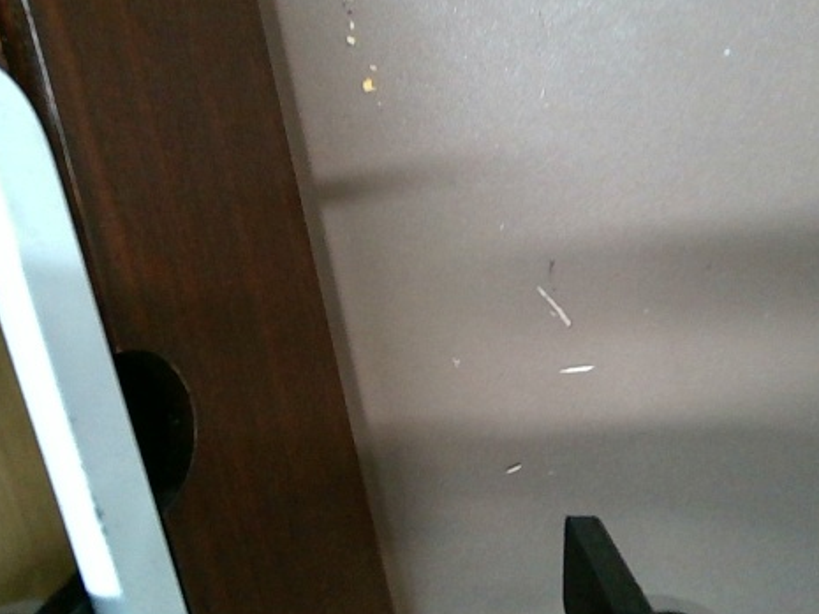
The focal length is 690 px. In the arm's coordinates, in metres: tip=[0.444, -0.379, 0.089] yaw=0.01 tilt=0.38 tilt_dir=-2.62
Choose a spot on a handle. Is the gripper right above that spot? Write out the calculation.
Handle: at (32, 340)
Going straight down, the gripper lands at: (464, 376)
Gap right in the image ≈ -0.028 m
Gap up in the image ≈ 0.067 m
Image right, in the arm's axes = (cos(yaw), sin(yaw)) = (cos(0.01), sin(0.01)) = (1.000, 0.010)
Image up, in the arm's axes = (-sin(yaw), cos(yaw)) = (-0.010, 1.000)
Move = gap right × image right + gap up × image up = -0.028 × (1.000, 0.010) + 0.067 × (-0.010, 1.000) = (-0.029, 0.067) m
Goal = tip + move = (0.444, -0.379) + (-0.029, 0.067) = (0.415, -0.312) m
Length of the move = √((-0.029)² + 0.067²) = 0.073 m
Lined up (within 0.02 m)? 0.073 ≥ 0.02, so no
